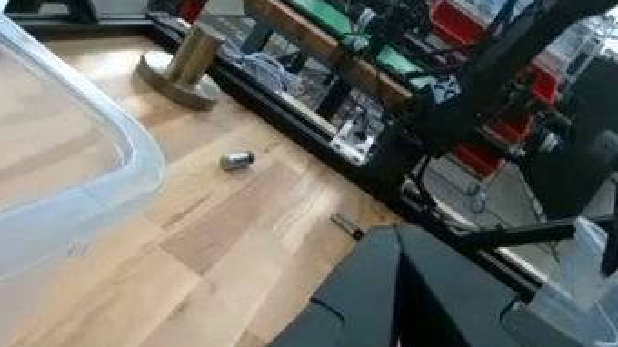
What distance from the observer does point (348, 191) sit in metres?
0.730

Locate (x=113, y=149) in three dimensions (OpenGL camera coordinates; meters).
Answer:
(-0.063, 0.008, -0.194)

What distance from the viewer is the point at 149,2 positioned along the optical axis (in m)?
3.442

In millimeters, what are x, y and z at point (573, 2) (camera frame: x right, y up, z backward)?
(285, 184, -609)

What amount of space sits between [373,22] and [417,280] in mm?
1672

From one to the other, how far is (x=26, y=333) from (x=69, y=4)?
1.485 feet

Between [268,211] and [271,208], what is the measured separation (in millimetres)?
13

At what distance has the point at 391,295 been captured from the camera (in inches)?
2.98

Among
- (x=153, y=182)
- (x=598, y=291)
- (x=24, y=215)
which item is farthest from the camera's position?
(x=598, y=291)

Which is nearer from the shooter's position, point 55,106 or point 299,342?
point 299,342

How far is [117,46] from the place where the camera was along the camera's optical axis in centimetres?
69.8

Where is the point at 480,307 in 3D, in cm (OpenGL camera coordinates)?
(2.1, -1.6, -7.1)

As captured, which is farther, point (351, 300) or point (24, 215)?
point (24, 215)

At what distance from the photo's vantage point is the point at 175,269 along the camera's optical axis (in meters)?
0.410

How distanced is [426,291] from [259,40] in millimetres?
1762

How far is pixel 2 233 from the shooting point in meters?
0.127

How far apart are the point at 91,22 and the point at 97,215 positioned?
56.8 cm

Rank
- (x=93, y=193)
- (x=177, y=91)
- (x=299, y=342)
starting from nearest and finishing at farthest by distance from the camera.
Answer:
1. (x=299, y=342)
2. (x=93, y=193)
3. (x=177, y=91)

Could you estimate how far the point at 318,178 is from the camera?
709 millimetres

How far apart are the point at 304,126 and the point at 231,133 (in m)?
0.141

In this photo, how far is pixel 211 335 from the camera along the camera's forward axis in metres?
0.376

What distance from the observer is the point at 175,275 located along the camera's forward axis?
1.334 ft

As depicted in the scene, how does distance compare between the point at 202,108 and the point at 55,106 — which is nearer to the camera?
the point at 55,106
